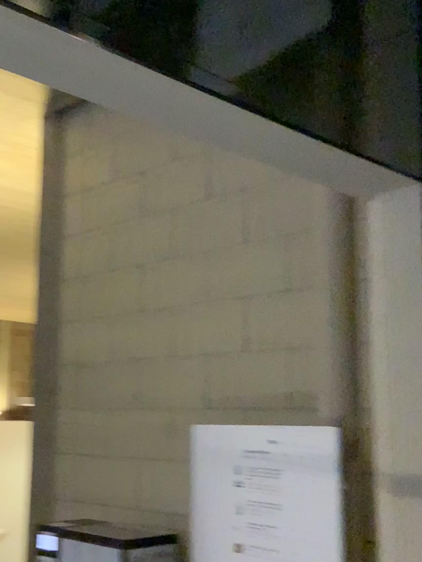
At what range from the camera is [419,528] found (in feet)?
10.7

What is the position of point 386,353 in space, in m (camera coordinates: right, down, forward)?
(0.79, 0.33, 3.53)

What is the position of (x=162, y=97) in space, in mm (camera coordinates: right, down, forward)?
(-155, -592, 2520)

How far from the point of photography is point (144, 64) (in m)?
2.27

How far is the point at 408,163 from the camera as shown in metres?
3.53

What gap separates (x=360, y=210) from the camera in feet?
13.8

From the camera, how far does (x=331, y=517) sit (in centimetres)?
394

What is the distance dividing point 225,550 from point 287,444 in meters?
0.88

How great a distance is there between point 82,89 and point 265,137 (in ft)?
2.29

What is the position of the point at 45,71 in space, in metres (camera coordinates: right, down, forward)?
(-0.48, -0.61, 2.28)

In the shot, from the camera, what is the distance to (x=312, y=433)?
411 centimetres

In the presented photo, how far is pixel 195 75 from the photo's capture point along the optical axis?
241cm

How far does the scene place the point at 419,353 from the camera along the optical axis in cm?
337

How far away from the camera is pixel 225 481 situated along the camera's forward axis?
472 cm
